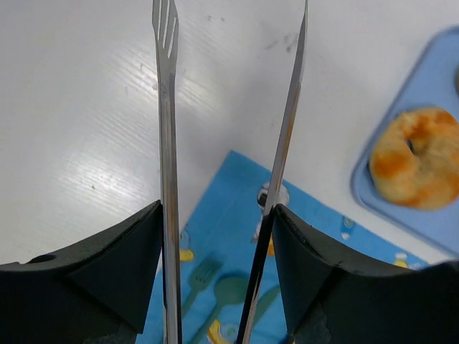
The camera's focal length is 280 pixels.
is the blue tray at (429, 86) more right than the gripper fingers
yes

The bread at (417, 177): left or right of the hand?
right

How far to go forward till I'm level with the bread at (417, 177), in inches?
3.7 in

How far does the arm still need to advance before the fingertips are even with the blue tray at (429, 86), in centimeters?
19.3 cm

